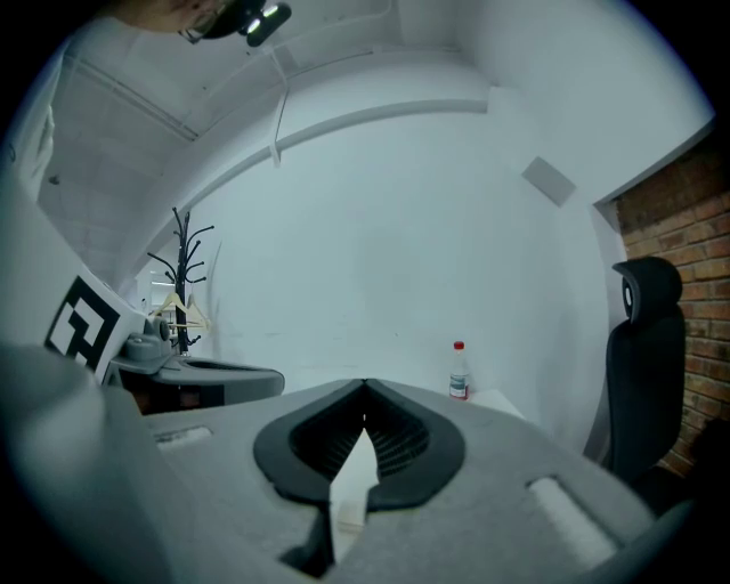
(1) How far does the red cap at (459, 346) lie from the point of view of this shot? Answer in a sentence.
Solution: The red cap at (459, 346) sits 50cm from the camera.
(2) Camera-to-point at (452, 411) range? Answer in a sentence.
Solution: The depth of the point at (452, 411) is 6cm.
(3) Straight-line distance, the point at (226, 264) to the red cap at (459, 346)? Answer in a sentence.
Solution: The 3D distance between the point at (226, 264) and the red cap at (459, 346) comes to 126cm.
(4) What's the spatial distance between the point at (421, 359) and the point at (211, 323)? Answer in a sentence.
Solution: The direct distance between the point at (421, 359) and the point at (211, 323) works out to 124cm.
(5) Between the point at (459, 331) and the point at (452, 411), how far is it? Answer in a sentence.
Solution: The segment joining the point at (452, 411) and the point at (459, 331) has a length of 62cm.
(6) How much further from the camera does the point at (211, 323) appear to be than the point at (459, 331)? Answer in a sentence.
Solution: The point at (211, 323) sits deeper in the scene than the point at (459, 331), by 29cm.
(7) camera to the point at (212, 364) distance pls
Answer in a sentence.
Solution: Relative to the camera, the point at (212, 364) sits at a depth of 14cm.
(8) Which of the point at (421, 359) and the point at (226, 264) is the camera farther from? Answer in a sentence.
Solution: From the camera's viewpoint, the farther of the point at (421, 359) and the point at (226, 264) is the point at (226, 264).
